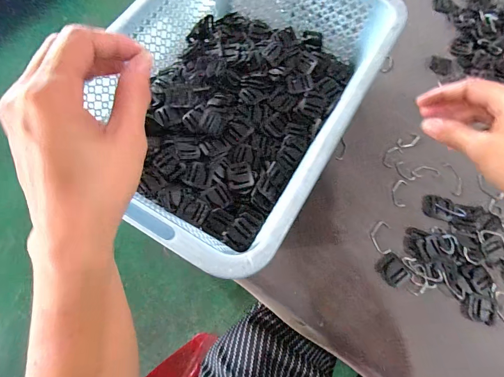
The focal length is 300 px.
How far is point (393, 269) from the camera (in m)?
0.358
